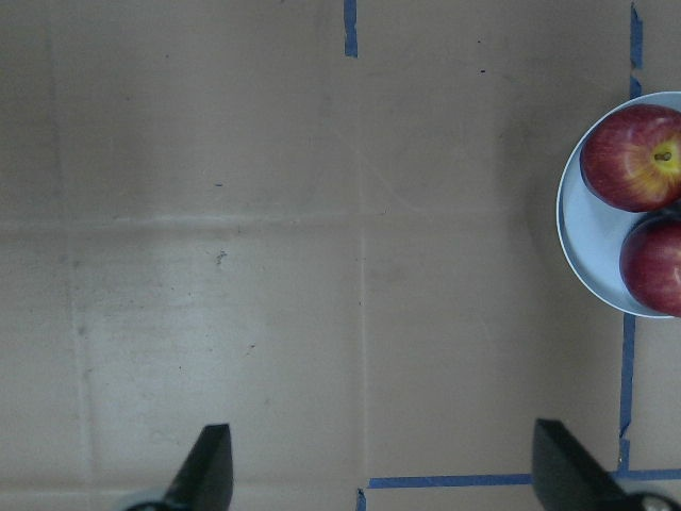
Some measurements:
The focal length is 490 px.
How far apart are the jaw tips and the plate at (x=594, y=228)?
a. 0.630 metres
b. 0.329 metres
b
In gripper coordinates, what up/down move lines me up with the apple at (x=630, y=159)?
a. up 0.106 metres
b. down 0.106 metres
a
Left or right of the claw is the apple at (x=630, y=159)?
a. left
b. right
b
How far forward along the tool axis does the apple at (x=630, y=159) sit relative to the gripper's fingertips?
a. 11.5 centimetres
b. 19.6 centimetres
b
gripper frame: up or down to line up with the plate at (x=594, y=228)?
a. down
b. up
b
